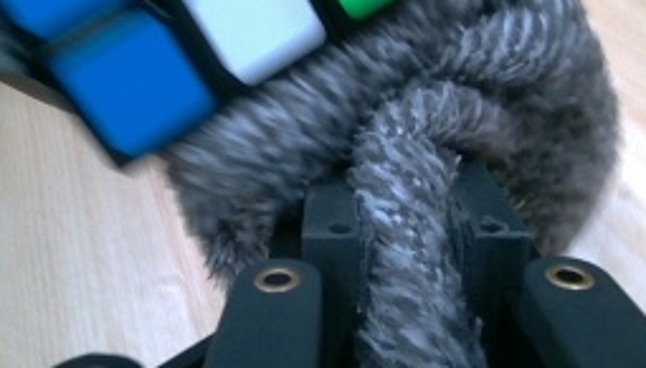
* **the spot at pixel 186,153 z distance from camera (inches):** 3.1
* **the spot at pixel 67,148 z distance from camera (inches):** 9.0
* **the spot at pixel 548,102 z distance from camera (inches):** 3.5
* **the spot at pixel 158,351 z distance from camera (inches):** 7.1
